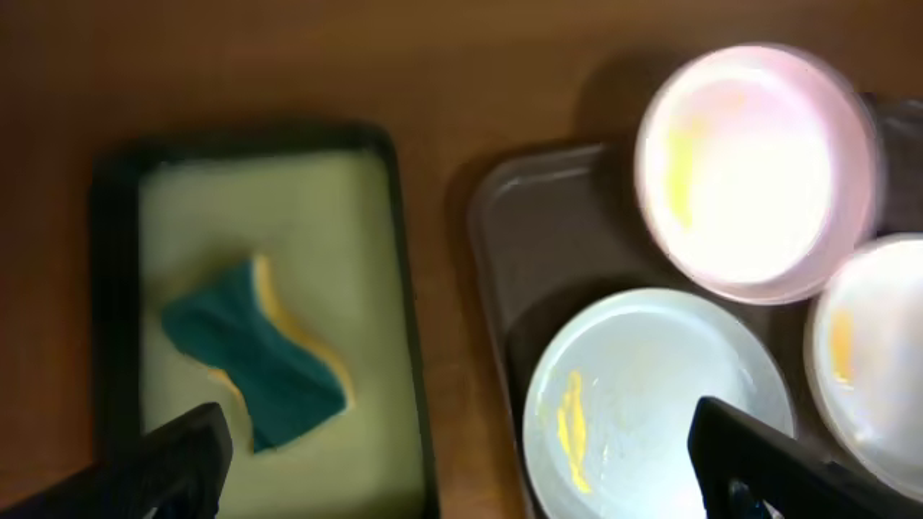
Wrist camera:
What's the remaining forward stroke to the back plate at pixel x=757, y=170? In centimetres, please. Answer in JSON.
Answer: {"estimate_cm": 28.9}
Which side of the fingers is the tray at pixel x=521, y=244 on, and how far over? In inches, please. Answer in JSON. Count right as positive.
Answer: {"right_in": 1.7}
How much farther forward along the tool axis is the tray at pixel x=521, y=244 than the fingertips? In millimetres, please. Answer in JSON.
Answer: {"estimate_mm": 244}
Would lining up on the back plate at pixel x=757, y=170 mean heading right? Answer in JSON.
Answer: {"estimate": true}
